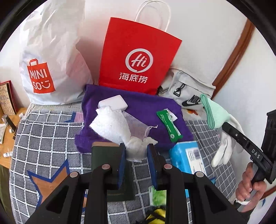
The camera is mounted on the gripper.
Q1. what is distance of the red paper bag at [138, 56] to the camera
In inches, please.
A1. 10.9 in

Q2. what is distance of the purple towel at [138, 105] to the camera
In inches, please.
A2. 15.1 in

Q3. what is distance of the green packet at [170, 125] to the camera
In inches, please.
A3. 14.5 in

